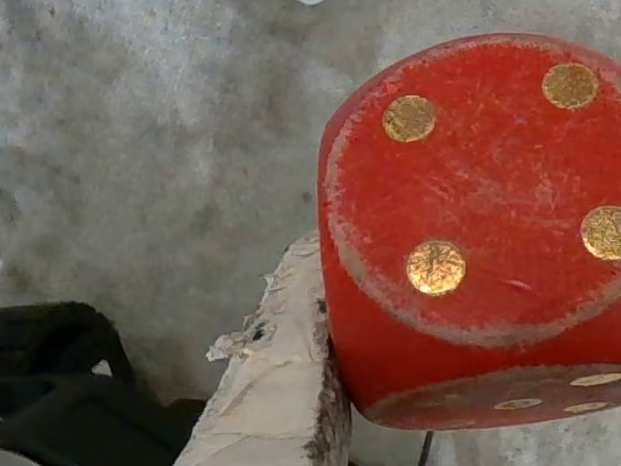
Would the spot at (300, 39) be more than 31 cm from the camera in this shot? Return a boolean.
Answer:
True
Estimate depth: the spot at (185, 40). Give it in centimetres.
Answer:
51.4 cm.
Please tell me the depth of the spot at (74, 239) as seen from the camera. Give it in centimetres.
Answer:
57.0 cm.
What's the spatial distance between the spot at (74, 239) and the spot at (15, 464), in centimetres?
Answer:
27.3 cm.
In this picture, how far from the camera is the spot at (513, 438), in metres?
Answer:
0.520 m.
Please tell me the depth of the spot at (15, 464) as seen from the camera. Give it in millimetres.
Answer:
320 mm.
